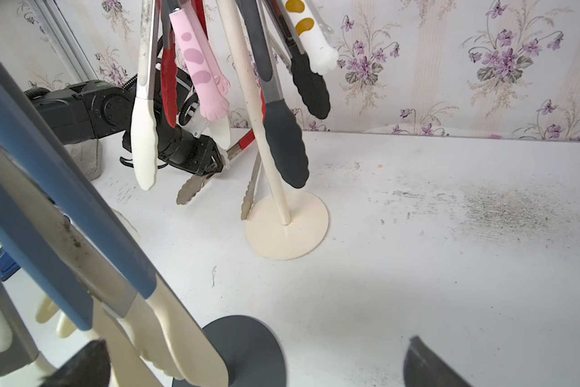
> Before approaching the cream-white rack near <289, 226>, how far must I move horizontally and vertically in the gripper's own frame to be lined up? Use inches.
2.3 in right, 7.5 in down
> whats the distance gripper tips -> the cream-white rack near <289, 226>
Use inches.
about 16.0 in
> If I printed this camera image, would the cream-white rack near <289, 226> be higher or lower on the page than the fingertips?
higher
